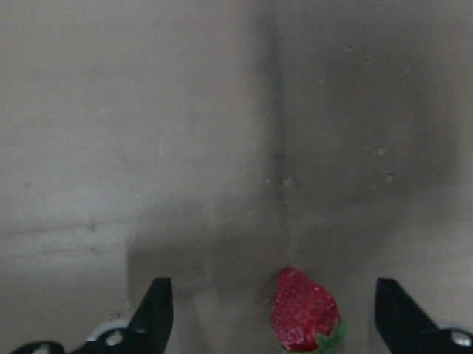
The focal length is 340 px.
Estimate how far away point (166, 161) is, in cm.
13.9
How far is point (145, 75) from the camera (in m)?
0.136
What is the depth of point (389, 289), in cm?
13.5
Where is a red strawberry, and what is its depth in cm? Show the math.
Position in the image: (307, 324)
Edge pixels: (272, 308), (338, 313)
Apparent size = √((338 − 272)² + (313 − 308)²) = 66 px
Real size ≈ 2.8 cm
Distance from the camera = focal length × real size ÷ apparent size = 340 × 2.8 ÷ 66 = 14.4 cm
